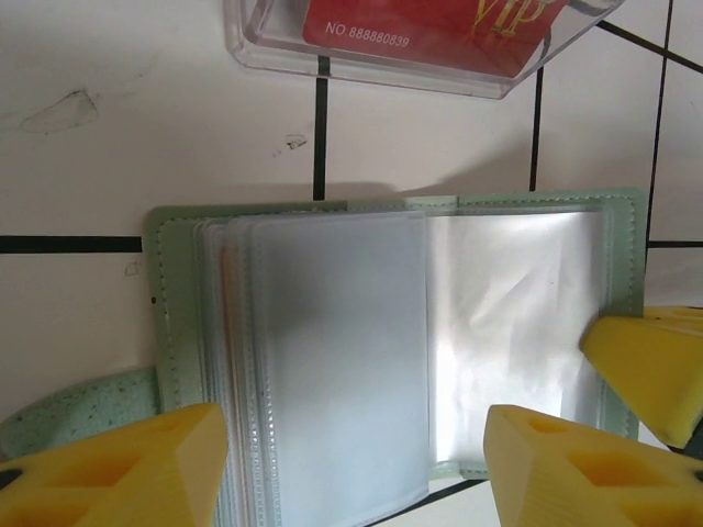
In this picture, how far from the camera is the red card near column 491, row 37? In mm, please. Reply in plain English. The estimated depth of the red card near column 491, row 37 from the camera is 137 mm.
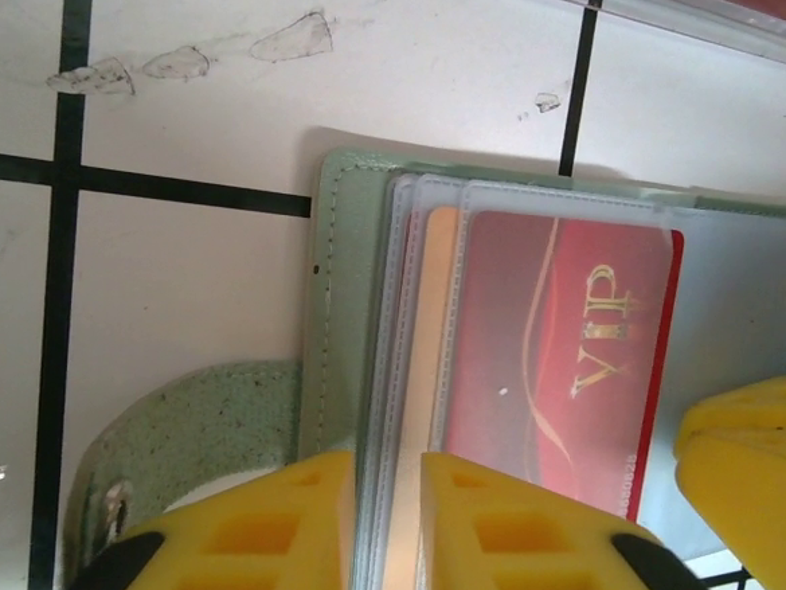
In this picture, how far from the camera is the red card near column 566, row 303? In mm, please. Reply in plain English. The estimated depth of the red card near column 566, row 303 from the camera is 118 mm.
